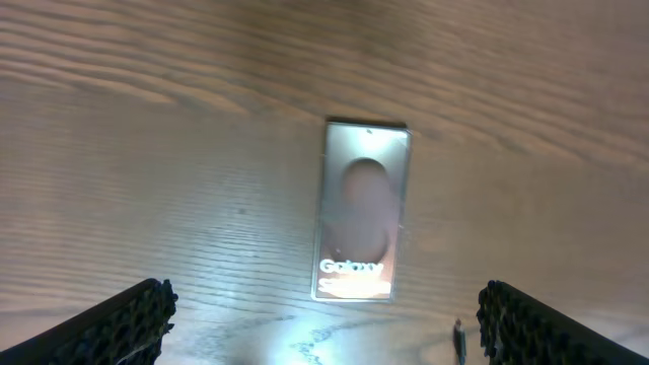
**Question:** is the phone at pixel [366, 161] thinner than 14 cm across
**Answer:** yes

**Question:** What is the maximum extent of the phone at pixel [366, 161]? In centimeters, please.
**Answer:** 17.0 cm

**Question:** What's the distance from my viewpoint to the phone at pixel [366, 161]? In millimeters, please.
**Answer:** 305 mm

